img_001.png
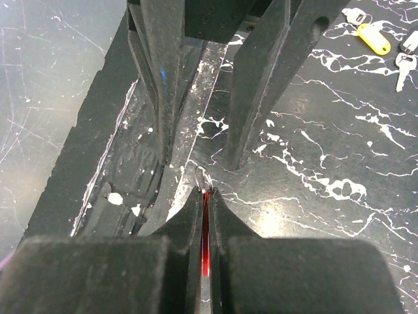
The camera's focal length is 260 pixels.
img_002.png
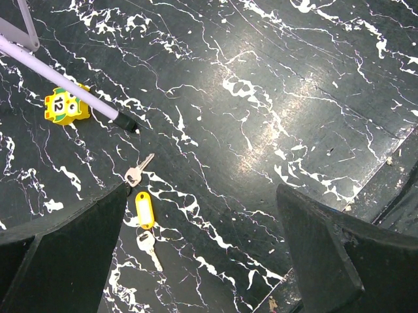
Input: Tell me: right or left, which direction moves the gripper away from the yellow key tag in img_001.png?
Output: Left.
